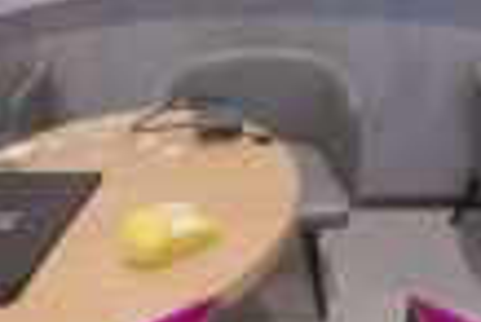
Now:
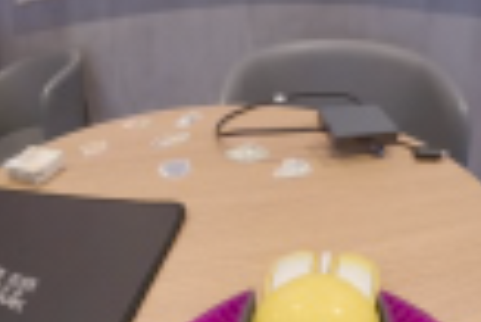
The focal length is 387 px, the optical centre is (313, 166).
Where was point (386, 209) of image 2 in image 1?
[216, 173]
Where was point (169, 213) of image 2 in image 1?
[93, 178]
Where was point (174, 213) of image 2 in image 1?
[95, 178]
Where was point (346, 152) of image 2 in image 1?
[208, 139]
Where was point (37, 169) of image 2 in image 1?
[17, 158]
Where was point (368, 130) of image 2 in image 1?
[221, 123]
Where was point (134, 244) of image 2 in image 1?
[72, 194]
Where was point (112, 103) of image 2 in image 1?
[73, 108]
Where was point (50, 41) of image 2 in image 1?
[18, 53]
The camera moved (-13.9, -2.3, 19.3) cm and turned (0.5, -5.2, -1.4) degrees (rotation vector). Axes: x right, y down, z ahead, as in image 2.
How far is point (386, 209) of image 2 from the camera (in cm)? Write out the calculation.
In image 1: (216, 173)
Lens distortion: small
Without the rotation = (216, 173) rotated by (-0.5, 5.2, 1.4) degrees = (252, 174)
Parallax in x = 252 - 386 = -134 px
Pixels from centre = 252 - 313 = -61 px
Depth = (focal length × move right - pixels from centre × move ahead) / parallax = (387 × (-13.9) - (-61) × 19.3) / (-134) = (-5379.3 - (-1177.3)) / (-134) = -4202 / (-134) = 31.4 cm
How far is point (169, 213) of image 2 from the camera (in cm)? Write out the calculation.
In image 1: (93, 178)
Lens distortion: too large to triangulate
Depth ≈ 28.1 cm
